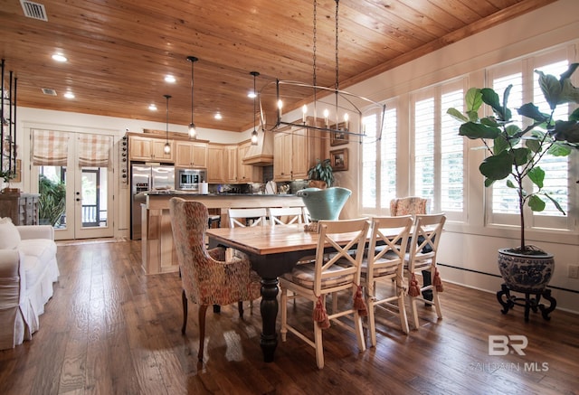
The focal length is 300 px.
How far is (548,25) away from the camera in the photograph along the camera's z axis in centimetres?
282

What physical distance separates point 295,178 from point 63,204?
5.10 metres

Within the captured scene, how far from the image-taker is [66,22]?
3.22 metres

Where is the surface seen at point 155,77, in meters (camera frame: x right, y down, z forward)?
(-2.12, -1.90, 4.72)

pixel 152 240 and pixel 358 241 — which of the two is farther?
pixel 152 240

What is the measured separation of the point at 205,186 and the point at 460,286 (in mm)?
4440

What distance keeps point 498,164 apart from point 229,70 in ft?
12.1

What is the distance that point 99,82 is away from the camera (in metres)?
4.95

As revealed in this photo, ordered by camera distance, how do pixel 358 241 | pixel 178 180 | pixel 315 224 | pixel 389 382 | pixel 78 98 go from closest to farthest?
pixel 389 382 → pixel 358 241 → pixel 315 224 → pixel 78 98 → pixel 178 180

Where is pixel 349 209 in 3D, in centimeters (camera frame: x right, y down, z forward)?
(101, 20, 504)

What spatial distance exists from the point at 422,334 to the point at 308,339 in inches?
35.0

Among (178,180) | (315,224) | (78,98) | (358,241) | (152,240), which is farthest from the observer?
(178,180)

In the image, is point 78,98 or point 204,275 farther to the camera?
point 78,98

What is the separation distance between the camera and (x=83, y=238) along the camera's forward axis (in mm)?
6641

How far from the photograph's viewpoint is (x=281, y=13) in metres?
3.08

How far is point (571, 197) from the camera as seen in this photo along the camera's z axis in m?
2.71

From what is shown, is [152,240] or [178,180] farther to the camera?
[178,180]

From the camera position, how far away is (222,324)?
248cm

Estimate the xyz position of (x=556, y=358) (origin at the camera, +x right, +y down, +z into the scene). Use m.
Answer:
(1.75, 1.06, 1.96)

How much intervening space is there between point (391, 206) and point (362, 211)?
108 centimetres

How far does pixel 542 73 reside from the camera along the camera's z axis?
2.30m

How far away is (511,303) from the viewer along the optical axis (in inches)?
105

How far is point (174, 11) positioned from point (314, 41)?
1.55 m
